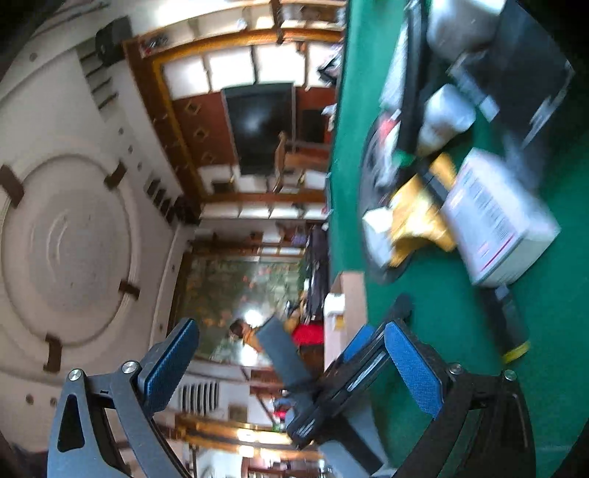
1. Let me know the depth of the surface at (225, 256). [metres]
3.763
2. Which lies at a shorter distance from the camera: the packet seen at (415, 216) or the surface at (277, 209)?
packet seen at (415, 216)
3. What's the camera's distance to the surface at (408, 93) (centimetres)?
9.3
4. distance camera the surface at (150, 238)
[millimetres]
2729
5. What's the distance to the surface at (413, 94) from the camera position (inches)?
3.6
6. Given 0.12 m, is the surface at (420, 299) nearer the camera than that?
No.
